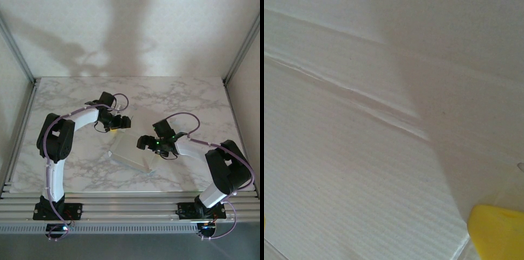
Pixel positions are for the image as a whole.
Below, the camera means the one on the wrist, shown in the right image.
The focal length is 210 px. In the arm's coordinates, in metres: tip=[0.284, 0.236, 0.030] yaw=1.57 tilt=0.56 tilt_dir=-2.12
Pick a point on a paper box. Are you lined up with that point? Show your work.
Paper box: pixel (356, 162)
Going straight down, the gripper lands at: (386, 196)
Gap right in the image ≈ -0.018 m
Gap up in the image ≈ 0.016 m
Image right, in the arm's axes = (cos(yaw), sin(yaw)) = (cos(1.57), sin(1.57)) = (0.001, 1.000)
Image up, in the arm's axes = (-sin(yaw), cos(yaw)) = (-1.000, 0.001)
Move = gap right × image right + gap up × image up = -0.018 × (0.001, 1.000) + 0.016 × (-1.000, 0.001) = (-0.016, -0.018) m
Goal = tip + move = (0.284, 0.236) + (-0.016, -0.018) = (0.268, 0.218) m
Distance to move = √((-0.016)² + (-0.018)²) = 0.024 m
Lined up (within 0.02 m)? 0.024 ≥ 0.02, so no
